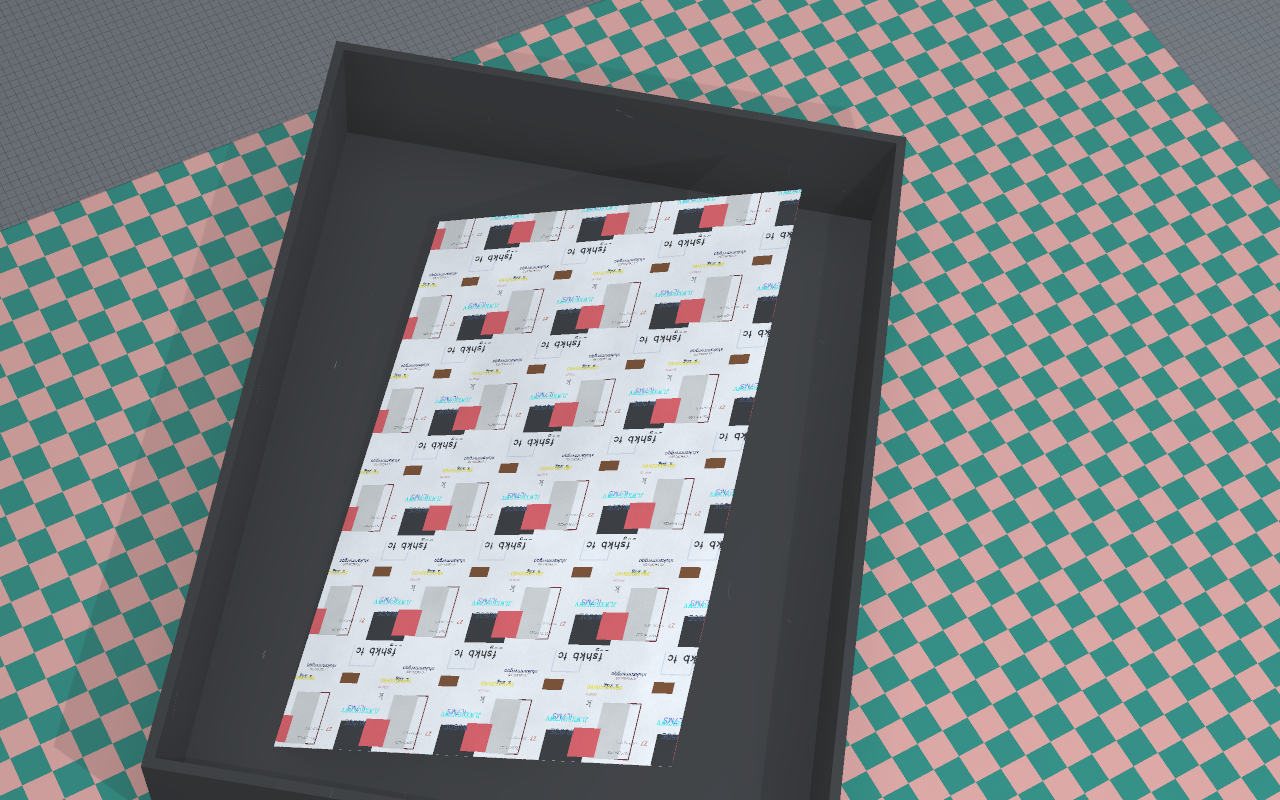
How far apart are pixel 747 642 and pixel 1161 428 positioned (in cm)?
25.9

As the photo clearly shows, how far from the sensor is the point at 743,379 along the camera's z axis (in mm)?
1011

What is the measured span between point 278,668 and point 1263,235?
1.940ft

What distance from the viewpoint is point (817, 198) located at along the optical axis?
1186 mm

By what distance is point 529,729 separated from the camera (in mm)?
961

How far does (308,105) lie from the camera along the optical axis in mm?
2062

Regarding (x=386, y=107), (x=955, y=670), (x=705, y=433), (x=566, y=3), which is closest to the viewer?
(x=705, y=433)

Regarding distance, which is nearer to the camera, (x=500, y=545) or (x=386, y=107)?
(x=500, y=545)

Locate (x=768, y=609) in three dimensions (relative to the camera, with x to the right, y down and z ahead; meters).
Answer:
(0.063, 0.103, 1.077)

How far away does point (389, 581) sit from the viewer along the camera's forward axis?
3.418ft

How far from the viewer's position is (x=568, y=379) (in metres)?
1.059

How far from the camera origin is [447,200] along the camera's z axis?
1.179 m

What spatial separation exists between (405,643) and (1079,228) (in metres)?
0.452

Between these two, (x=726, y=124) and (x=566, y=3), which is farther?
(x=566, y=3)

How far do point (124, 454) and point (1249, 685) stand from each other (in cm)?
57.0

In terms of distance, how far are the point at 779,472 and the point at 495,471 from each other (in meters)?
0.155

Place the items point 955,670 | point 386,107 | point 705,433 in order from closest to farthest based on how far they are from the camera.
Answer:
point 705,433
point 955,670
point 386,107

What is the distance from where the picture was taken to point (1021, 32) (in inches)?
50.20

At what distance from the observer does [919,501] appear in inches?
44.01

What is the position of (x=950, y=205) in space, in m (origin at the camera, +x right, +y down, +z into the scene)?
(0.172, -0.108, 1.210)

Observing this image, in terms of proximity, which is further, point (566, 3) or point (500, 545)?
point (566, 3)

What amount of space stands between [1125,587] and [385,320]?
402 millimetres

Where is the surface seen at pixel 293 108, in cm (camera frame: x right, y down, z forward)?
(-32.6, -27.4, 205.8)
